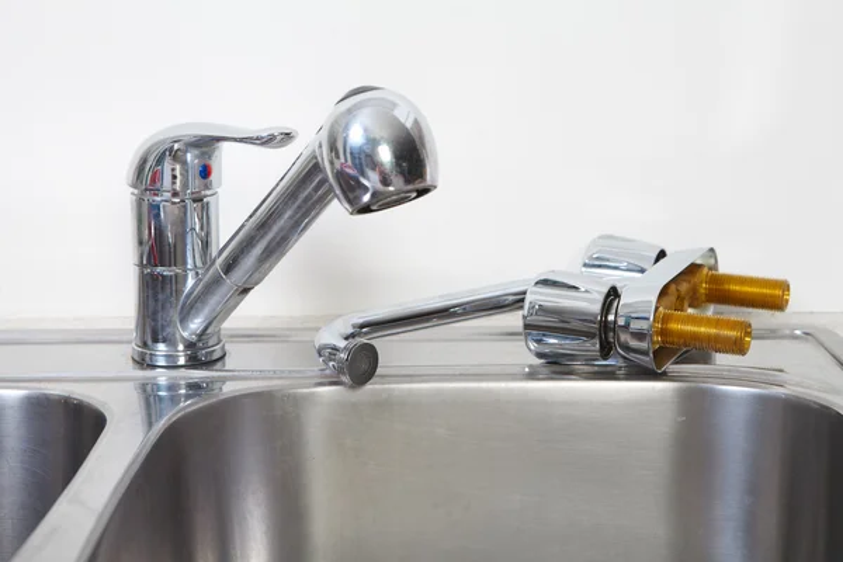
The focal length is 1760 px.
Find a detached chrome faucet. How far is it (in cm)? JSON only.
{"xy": [585, 312], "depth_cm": 96.6}
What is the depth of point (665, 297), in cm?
97.3
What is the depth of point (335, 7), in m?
1.10
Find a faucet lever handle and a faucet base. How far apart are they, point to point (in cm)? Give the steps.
Faucet lever handle: pixel (194, 155), depth ≈ 96.9 cm
Faucet base: pixel (179, 356), depth ≈ 100.9 cm
Gap in the image plane ≈ 11.3 cm
Depth gap = 100.9 - 96.9 = 4.0 cm
Distance = √(gap in the image plane² + depth gap²) = √(11.3² + 4.0²) = 12.0 cm
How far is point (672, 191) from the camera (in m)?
1.12
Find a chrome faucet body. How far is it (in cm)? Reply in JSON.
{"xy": [503, 299], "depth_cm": 98.8}
